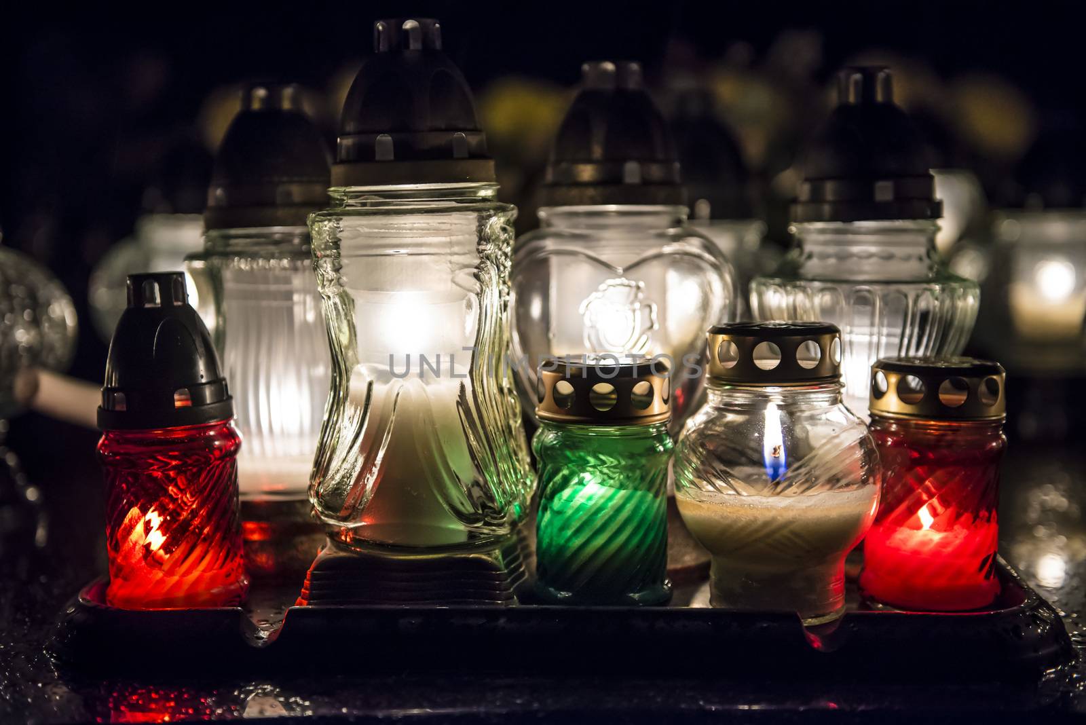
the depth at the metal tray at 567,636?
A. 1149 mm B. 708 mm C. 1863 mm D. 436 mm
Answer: B
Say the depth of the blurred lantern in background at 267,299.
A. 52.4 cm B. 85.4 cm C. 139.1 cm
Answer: B
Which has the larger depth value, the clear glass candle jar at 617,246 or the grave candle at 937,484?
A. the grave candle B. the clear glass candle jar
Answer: B
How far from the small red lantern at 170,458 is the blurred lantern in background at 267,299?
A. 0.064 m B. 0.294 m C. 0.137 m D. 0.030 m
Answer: C
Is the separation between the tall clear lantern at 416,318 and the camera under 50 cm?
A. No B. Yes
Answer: A
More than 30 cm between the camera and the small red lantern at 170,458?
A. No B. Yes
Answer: B
